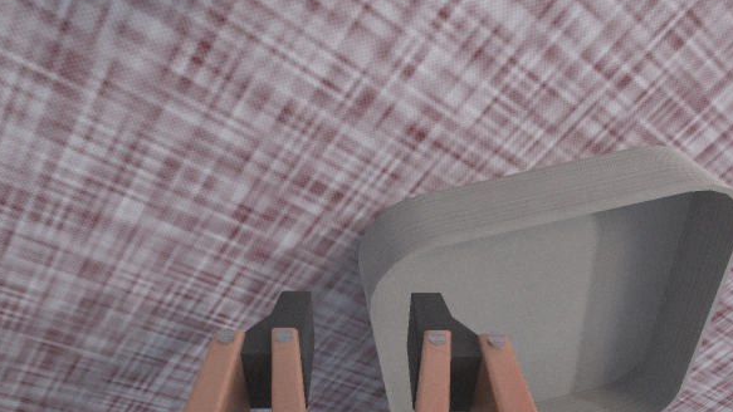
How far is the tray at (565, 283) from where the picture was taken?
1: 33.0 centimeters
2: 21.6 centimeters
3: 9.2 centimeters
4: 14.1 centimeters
2
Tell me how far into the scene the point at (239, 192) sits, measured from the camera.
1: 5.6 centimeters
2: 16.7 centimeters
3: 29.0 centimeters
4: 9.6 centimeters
2
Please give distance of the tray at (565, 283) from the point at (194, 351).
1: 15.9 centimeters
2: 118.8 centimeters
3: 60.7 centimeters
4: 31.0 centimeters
1
